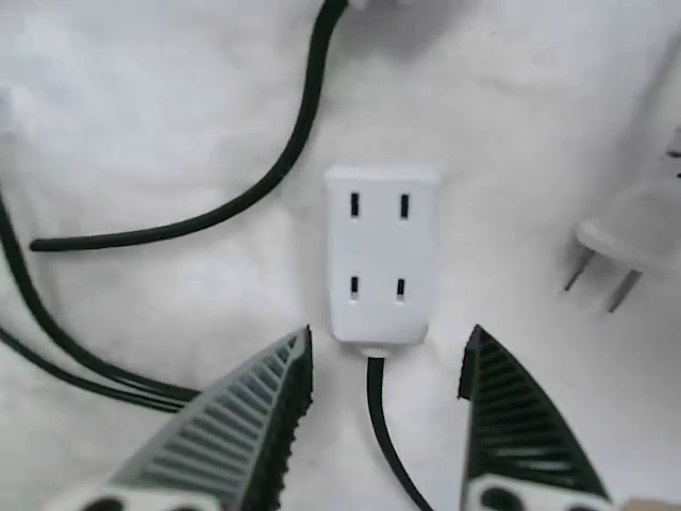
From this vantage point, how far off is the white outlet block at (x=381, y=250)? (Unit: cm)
Approximately 12.1 centimeters.
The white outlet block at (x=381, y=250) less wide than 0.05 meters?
Yes.
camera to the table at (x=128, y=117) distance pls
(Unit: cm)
Approximately 13.8 centimeters.
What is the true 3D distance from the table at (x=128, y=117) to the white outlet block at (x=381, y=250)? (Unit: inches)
Approximately 3.3 inches.
